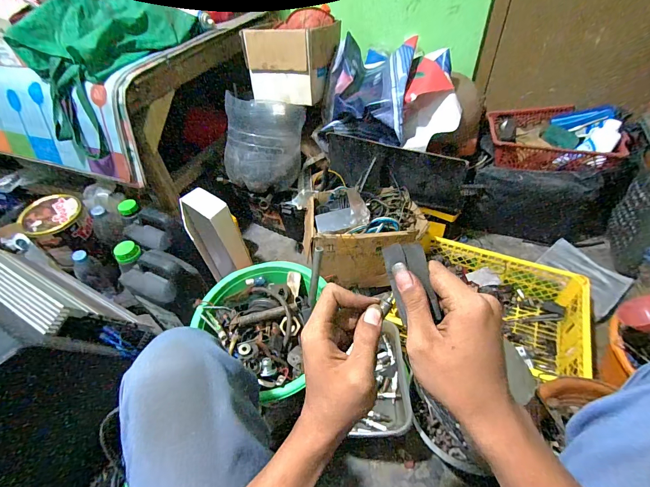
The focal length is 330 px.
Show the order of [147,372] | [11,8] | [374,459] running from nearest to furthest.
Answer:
[147,372], [374,459], [11,8]

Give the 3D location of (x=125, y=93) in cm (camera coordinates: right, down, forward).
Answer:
(-43.4, -32.5, 70.7)

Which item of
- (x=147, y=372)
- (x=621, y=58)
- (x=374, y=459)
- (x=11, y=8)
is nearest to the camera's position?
(x=147, y=372)

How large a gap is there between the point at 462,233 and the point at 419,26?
0.66 metres

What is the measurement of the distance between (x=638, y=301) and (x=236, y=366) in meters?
0.71

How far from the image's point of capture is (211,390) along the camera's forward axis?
0.35 metres

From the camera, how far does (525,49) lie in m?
1.00

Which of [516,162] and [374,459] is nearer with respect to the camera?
[374,459]

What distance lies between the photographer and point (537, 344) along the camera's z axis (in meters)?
0.83

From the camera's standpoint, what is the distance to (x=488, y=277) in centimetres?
92.8

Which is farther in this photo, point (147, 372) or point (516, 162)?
point (516, 162)

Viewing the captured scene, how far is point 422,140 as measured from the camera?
0.88m

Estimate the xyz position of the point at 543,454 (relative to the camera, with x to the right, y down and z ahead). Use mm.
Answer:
(157, 152, 235)

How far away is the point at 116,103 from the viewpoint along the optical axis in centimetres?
71.4

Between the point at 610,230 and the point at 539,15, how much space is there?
667mm

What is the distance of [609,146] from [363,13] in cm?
80.5

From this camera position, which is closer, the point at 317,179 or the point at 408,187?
the point at 408,187

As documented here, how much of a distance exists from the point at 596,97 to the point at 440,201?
0.55m

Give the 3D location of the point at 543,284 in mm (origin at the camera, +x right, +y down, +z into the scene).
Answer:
(587, 111, 874)

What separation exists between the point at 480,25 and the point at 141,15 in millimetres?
903

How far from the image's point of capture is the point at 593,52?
0.90m

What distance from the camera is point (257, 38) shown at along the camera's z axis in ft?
2.82

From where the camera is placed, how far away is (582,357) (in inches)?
27.11
